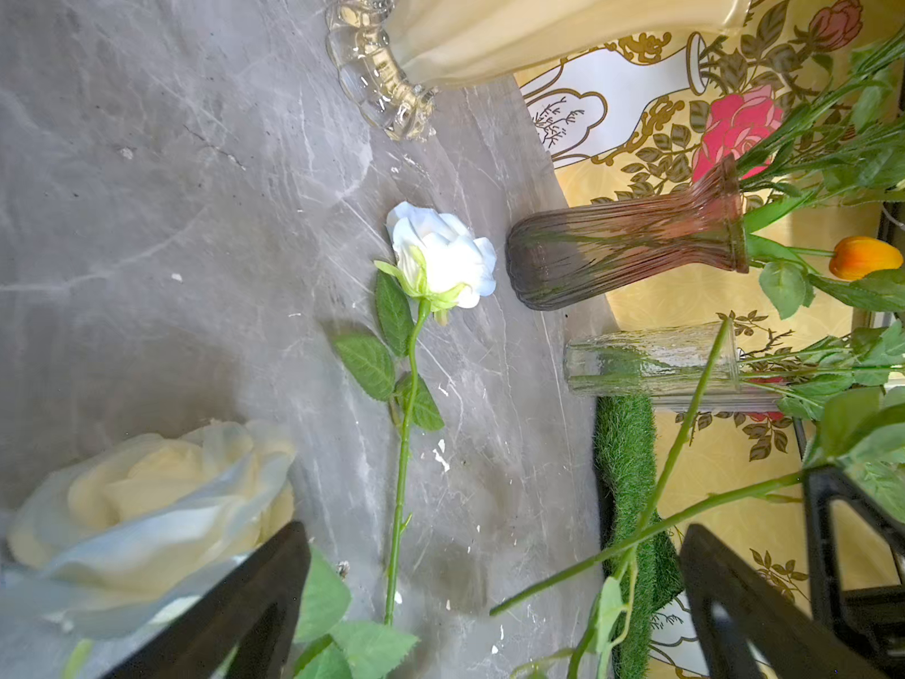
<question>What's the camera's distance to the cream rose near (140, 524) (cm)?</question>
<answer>10.5</answer>
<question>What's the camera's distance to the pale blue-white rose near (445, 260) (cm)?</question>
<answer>24.3</answer>
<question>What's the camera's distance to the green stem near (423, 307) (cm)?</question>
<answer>26.9</answer>
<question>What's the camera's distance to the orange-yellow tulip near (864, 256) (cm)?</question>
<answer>31.0</answer>
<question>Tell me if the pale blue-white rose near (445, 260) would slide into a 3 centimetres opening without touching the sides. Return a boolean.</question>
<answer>false</answer>
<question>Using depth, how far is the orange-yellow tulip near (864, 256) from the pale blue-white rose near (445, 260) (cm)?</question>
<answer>34.2</answer>
